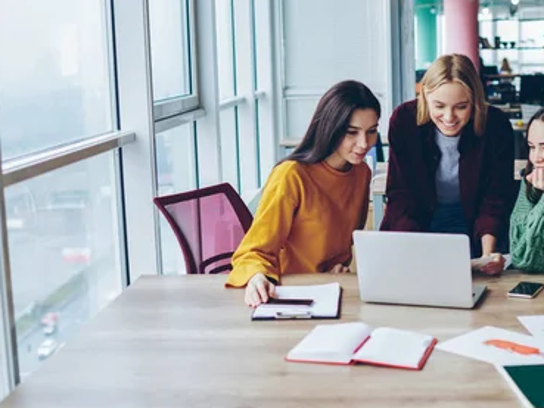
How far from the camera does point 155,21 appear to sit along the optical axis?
4.37 metres

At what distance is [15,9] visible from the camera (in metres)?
2.68

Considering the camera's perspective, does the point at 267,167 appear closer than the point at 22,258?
No

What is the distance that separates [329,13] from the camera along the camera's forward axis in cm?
761

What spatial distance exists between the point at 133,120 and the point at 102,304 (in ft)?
2.55

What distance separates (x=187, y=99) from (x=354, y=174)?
192cm

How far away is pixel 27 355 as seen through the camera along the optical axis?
2.50m

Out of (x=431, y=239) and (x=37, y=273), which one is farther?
(x=37, y=273)

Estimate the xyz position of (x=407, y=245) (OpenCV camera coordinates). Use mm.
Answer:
(359, 110, 2214)

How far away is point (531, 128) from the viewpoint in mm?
2720

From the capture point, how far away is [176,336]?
2.19 meters

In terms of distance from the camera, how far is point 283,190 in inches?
111

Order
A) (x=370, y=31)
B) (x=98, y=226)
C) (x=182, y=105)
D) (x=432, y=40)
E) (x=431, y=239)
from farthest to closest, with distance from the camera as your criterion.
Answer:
1. (x=432, y=40)
2. (x=370, y=31)
3. (x=182, y=105)
4. (x=98, y=226)
5. (x=431, y=239)

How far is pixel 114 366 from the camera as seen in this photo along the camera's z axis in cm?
200

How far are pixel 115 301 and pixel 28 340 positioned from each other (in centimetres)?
29

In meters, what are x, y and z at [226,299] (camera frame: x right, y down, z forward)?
(-0.13, 0.28, 2.52)

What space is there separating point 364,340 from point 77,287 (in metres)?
1.45

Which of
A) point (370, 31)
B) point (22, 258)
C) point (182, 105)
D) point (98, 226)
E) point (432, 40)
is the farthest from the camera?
point (432, 40)

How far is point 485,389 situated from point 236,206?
170cm

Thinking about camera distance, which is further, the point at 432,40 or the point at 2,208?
the point at 432,40

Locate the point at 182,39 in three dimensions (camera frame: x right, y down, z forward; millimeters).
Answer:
(-508, -938, 4817)

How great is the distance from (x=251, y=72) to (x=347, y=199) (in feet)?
13.3

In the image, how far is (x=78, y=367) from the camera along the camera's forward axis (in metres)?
2.00
